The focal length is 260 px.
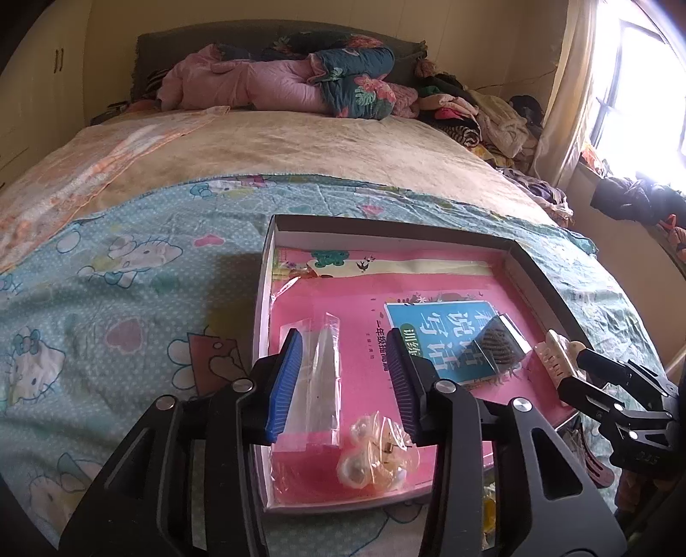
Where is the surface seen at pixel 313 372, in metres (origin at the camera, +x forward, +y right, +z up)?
(0.148, -0.017, -0.059)

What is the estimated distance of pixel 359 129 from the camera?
2.620 feet

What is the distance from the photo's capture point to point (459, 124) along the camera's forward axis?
51.11 inches

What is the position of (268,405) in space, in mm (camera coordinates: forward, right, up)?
(69, -22, -39)

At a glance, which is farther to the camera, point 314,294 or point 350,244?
point 350,244

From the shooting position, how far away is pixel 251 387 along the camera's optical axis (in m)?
0.073

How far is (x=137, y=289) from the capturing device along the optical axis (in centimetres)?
17.3

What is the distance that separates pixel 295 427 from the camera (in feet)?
0.412

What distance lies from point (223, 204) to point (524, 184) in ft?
4.965

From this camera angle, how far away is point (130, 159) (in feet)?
1.249

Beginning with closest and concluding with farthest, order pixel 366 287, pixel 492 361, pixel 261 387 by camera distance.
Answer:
1. pixel 261 387
2. pixel 492 361
3. pixel 366 287

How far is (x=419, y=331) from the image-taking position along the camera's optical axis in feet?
0.669

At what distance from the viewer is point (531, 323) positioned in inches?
9.32

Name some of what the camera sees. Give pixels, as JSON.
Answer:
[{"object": "clear bag", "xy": [377, 450]}]

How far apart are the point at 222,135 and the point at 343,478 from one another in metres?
0.697

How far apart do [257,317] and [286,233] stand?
113 mm

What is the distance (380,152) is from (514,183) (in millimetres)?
1084

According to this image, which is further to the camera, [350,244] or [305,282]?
[350,244]
